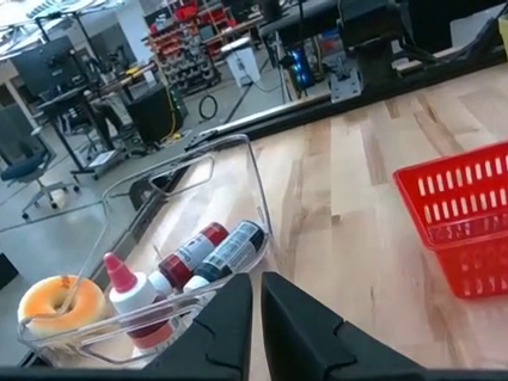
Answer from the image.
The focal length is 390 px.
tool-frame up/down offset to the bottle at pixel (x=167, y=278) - 12.4 centimeters down
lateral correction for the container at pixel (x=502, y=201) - right
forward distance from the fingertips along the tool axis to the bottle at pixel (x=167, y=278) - 23.0 centimeters
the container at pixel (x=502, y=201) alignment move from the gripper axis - 21.4 centimeters to the right, 3.6 centimeters down
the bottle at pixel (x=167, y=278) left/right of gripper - left
